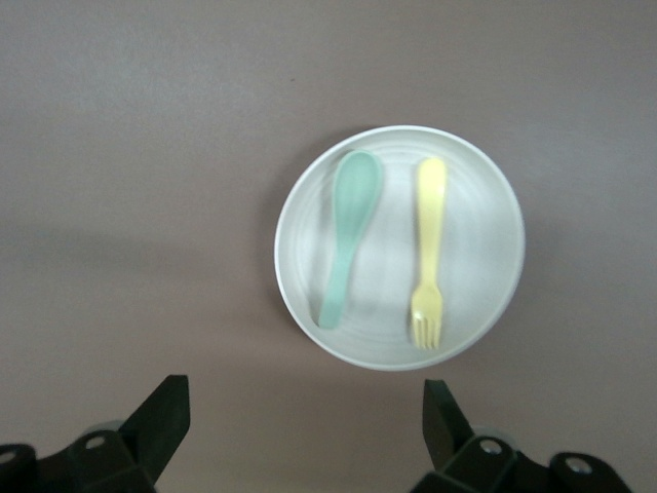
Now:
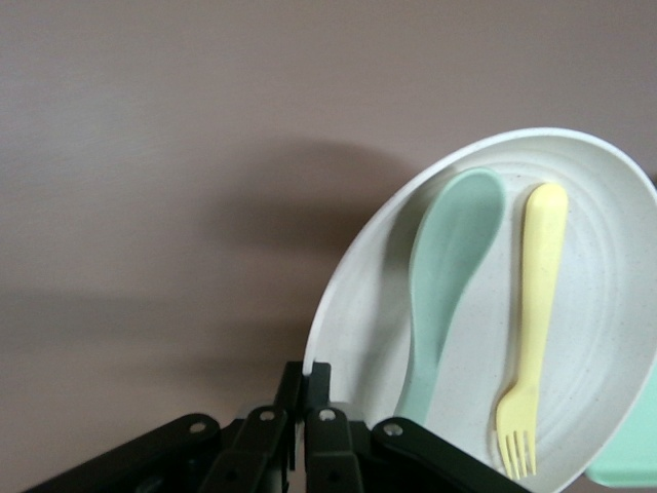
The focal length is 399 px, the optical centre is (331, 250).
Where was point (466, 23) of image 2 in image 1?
out of view
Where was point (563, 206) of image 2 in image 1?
moved
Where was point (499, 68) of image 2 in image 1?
out of view
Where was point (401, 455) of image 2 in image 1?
on the gripper
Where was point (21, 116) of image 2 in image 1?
[333, 46]
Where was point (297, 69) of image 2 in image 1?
[518, 15]
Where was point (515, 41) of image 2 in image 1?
out of view
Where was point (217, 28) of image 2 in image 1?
out of view
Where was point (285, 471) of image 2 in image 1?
on the gripper
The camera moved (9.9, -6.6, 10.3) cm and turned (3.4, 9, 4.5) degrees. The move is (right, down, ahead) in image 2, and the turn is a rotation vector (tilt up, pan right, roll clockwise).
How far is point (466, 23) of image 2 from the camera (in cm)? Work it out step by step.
In image 1: out of view, so can't triangulate
Depth by eye ≈ 24.6 cm
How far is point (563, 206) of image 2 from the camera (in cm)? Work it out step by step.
In image 1: it moved, so can't triangulate
Depth by eye ≈ 18.0 cm
